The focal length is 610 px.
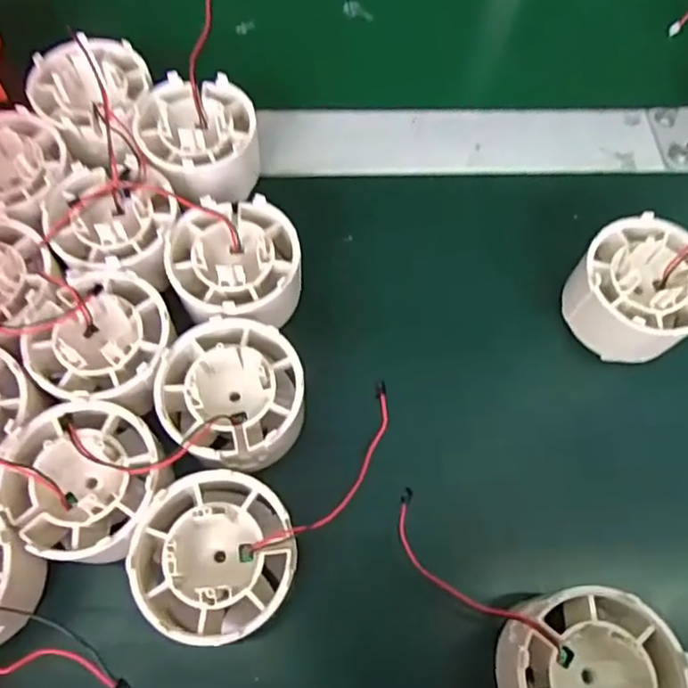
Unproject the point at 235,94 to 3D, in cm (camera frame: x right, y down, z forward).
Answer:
(-4.8, -11.1, 27.3)

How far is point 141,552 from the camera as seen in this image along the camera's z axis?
195mm

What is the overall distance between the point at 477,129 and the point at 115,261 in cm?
19.4

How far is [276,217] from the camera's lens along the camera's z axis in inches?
9.76

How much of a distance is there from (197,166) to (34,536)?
153 mm

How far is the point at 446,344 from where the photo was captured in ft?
0.98

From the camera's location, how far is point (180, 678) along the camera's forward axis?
26.2 centimetres

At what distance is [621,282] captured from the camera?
9.41 inches

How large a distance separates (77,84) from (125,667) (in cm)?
25.2

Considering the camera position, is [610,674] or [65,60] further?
[65,60]

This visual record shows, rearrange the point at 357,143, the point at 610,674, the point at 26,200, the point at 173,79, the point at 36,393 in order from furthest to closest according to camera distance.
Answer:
1. the point at 357,143
2. the point at 173,79
3. the point at 26,200
4. the point at 36,393
5. the point at 610,674

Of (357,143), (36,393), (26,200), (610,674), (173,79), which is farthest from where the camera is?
(357,143)

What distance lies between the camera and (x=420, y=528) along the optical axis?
28.6cm

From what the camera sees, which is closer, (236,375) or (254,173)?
(236,375)

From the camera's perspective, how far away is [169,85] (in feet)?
0.90

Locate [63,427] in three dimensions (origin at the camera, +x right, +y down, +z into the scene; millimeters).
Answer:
(-96, 29, 210)

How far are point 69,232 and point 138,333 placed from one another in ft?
0.17

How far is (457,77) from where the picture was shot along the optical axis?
2.512 feet

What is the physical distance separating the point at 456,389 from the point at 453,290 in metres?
0.05

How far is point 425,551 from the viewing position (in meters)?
0.28

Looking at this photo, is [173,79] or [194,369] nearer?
[194,369]

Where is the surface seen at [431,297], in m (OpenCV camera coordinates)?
(0.043, -0.023, 0.300)

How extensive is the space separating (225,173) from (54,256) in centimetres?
7.7
